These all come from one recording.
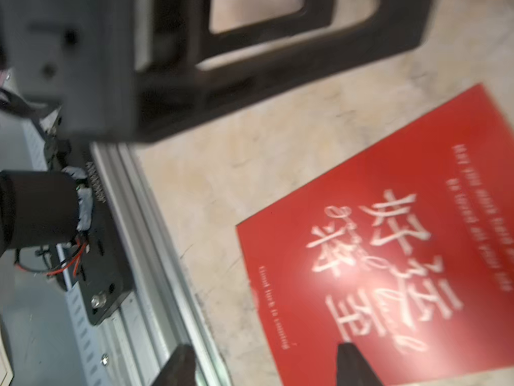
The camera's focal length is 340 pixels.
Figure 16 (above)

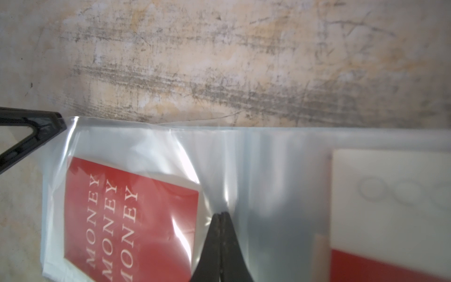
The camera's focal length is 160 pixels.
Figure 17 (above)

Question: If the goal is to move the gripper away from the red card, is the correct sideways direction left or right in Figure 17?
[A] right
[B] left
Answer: A

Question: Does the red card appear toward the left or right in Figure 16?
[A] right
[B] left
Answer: A

